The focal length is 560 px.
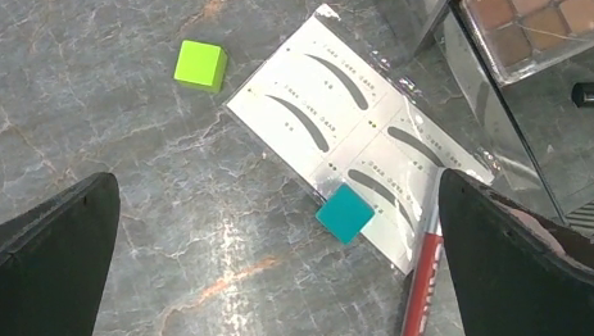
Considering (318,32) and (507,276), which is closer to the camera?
(507,276)

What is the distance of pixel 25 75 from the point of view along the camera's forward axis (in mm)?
357

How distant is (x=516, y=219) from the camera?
0.108 metres

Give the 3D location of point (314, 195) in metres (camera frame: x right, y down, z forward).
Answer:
(0.011, 0.016, 0.343)

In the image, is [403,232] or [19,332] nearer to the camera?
[19,332]

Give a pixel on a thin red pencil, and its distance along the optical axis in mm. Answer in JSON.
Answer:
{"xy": [417, 300], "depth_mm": 326}

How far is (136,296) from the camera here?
0.344 meters

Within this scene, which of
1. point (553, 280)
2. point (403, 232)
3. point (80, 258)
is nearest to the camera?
point (553, 280)

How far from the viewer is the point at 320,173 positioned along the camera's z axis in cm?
34.3

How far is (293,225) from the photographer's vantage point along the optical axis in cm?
34.3

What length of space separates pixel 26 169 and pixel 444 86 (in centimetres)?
27.1

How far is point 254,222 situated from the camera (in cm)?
34.4

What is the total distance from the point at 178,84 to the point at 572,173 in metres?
0.250

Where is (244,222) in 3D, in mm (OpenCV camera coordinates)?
(-32, 33, 344)

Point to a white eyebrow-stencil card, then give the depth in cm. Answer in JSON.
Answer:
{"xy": [359, 134], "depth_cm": 34.4}

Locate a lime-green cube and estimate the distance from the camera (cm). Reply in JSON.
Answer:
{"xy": [200, 64], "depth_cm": 32.8}

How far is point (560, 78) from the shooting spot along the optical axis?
34.4cm

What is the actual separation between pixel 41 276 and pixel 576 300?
3.50 inches

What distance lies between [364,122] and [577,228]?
13.4cm

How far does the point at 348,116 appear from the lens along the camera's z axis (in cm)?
34.6
